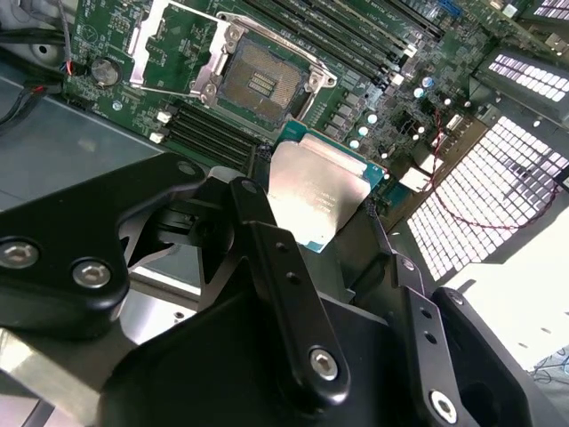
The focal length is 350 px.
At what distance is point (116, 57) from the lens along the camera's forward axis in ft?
0.90

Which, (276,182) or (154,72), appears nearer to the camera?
(276,182)

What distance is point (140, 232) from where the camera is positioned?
94mm

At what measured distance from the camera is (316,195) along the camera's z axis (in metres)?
0.15

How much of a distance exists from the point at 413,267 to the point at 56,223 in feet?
0.35

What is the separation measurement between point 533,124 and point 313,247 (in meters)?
0.18

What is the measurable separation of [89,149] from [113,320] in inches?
9.55

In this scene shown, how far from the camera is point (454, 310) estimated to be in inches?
4.29

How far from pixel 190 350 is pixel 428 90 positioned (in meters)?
0.29

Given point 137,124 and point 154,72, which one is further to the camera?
point 137,124

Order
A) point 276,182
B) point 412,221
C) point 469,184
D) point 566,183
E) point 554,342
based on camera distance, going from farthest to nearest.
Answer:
1. point 554,342
2. point 412,221
3. point 469,184
4. point 566,183
5. point 276,182

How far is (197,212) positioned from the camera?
4.15 inches

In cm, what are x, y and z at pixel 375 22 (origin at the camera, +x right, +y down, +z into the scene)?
(6.8, -13.8, 25.6)

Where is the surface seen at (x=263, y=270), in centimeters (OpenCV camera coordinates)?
(-0.4, 1.4, 7.9)

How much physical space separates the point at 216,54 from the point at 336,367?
0.25 m

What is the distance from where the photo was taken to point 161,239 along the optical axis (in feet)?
0.34

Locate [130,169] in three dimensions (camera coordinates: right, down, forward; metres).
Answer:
(-0.041, -0.011, 0.094)

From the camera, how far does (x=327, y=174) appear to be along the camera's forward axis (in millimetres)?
146

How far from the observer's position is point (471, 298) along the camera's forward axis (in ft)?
0.75

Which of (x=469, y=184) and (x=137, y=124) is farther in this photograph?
(x=137, y=124)

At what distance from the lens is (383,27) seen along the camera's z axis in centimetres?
25.7

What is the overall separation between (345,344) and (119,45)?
28.3cm

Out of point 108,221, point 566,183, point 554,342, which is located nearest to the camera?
point 108,221
